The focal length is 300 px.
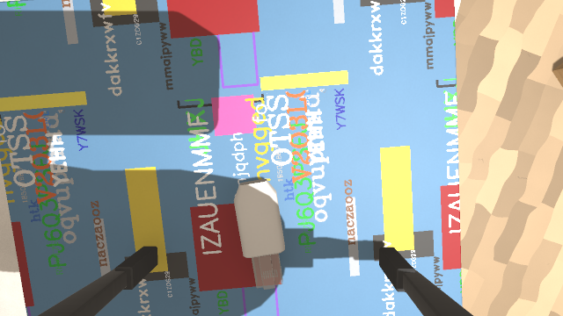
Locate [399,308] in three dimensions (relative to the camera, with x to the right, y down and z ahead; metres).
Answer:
(0.056, 0.072, 0.141)

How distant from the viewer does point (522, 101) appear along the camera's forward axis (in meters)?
0.213

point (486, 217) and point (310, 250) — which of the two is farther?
point (486, 217)

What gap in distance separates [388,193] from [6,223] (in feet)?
0.853

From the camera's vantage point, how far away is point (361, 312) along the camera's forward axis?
141 mm

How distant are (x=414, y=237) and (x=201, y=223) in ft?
0.324

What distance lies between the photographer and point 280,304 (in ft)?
0.459

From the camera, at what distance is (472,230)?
22.2 cm

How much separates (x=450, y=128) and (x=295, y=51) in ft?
0.255

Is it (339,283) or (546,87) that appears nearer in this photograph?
(339,283)

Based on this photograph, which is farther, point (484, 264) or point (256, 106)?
point (484, 264)

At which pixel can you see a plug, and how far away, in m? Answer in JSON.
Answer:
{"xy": [260, 230], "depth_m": 0.124}

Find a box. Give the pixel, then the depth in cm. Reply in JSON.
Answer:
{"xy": [216, 117], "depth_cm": 13.1}

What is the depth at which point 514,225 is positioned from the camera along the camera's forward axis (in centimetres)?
22.2

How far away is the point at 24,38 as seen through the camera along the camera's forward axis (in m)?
0.127

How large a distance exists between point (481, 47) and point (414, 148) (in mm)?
132

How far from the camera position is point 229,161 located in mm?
133

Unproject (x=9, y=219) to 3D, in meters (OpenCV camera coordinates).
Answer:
(-0.195, 0.045, 0.213)

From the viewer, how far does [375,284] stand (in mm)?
140
